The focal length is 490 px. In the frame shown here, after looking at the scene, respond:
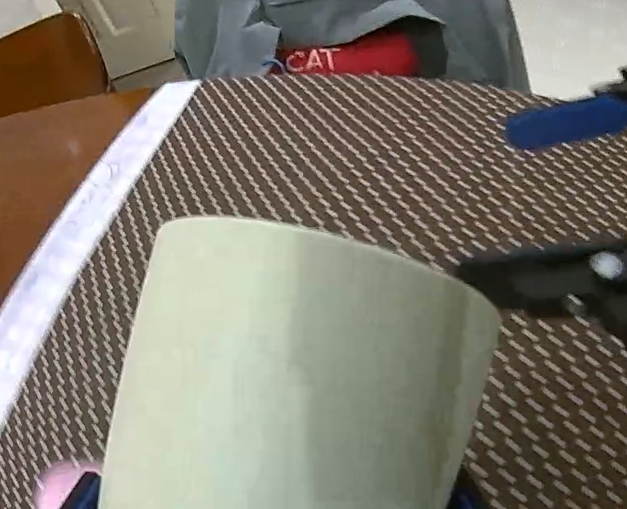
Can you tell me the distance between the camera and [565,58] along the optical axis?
163.4 centimetres

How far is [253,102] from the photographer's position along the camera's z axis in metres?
0.49

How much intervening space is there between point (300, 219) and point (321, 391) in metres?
0.30

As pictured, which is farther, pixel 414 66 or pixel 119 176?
pixel 414 66

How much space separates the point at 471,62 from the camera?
586 millimetres

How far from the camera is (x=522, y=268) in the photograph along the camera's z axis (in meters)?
0.13

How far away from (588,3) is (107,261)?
2.51 metres

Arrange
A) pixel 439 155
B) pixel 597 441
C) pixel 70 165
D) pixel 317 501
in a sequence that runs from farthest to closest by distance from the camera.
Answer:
pixel 70 165, pixel 439 155, pixel 597 441, pixel 317 501

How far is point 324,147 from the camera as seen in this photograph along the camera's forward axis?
41.8cm

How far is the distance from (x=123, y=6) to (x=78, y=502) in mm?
2497

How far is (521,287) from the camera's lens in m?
0.12

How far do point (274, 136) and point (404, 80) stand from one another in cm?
14.0

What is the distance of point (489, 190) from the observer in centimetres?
35.4

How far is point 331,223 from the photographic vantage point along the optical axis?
36.3 cm

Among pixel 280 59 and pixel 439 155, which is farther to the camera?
pixel 280 59

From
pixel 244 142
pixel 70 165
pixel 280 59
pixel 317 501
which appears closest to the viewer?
pixel 317 501

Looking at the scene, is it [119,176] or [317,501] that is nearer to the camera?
[317,501]

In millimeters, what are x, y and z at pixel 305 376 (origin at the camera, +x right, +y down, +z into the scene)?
(-1, 19, 75)

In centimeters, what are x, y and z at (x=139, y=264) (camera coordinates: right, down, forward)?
(-14.0, 0.5, 38.3)

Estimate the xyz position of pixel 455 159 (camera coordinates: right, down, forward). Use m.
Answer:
(0.113, -0.079, 0.380)

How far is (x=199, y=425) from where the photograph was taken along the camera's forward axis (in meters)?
0.08
